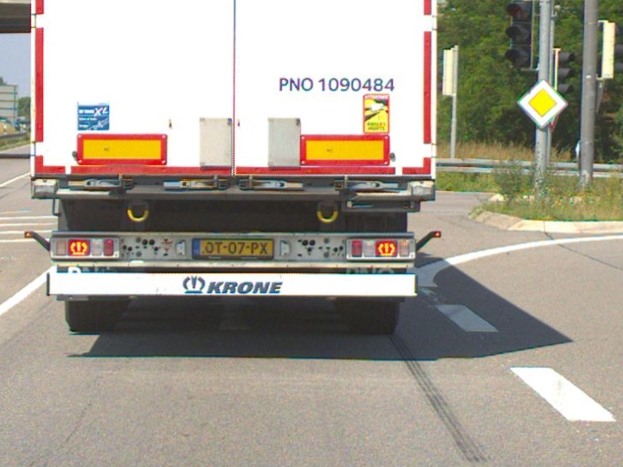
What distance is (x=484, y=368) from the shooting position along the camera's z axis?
18489 millimetres

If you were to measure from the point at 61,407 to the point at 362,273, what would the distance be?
561 cm

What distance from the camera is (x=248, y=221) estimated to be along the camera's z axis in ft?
67.1

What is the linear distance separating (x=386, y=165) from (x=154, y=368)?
192cm

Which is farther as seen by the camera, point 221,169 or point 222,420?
point 221,169

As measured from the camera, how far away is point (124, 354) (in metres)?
19.2

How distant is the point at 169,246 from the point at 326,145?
8.92 feet

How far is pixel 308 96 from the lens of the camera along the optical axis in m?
18.5

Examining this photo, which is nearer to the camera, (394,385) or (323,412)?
(323,412)

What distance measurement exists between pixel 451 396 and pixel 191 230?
4218 millimetres

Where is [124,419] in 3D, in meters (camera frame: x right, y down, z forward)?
(-0.95, 0.94, 15.09)

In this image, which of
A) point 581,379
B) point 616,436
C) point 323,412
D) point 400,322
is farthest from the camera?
point 400,322

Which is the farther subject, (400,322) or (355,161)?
(400,322)

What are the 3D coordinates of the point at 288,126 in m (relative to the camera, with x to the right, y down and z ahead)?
(-0.14, -0.66, 18.57)

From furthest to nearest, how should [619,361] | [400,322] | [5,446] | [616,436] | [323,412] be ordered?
[400,322] > [619,361] > [323,412] > [616,436] > [5,446]

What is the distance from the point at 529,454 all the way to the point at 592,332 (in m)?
8.15

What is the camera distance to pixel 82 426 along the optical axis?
14.8m

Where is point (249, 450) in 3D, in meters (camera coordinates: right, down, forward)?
(-0.29, 1.00, 13.77)

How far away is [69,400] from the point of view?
16143 mm

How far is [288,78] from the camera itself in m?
18.8

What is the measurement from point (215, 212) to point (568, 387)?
17.2ft

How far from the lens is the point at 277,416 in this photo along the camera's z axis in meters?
15.4

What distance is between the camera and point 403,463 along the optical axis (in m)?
13.4
